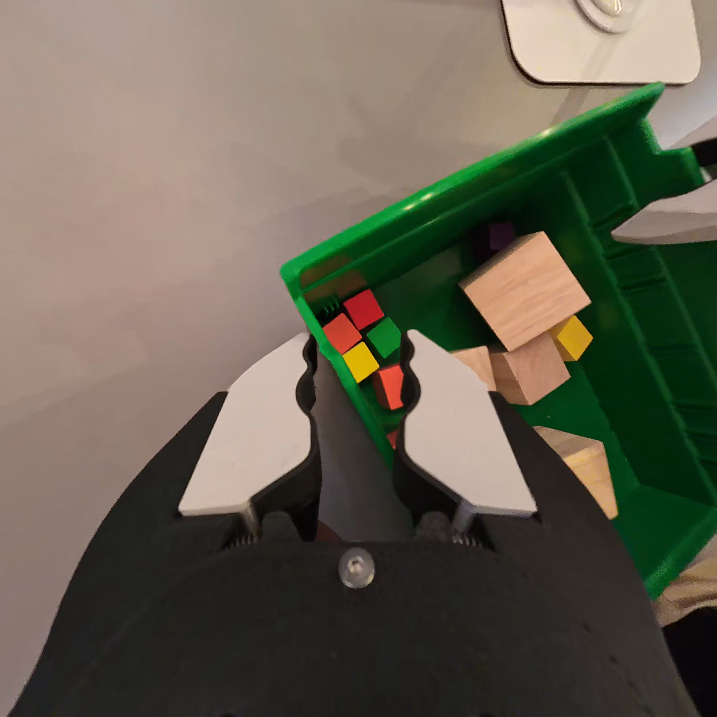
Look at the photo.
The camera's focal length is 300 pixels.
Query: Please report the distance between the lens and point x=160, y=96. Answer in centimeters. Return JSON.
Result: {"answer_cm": 18.8}
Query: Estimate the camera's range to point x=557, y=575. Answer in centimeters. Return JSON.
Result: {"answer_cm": 5.1}
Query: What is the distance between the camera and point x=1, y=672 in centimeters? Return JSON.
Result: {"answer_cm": 16.0}
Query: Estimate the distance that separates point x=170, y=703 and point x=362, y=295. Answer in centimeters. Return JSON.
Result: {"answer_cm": 17.7}
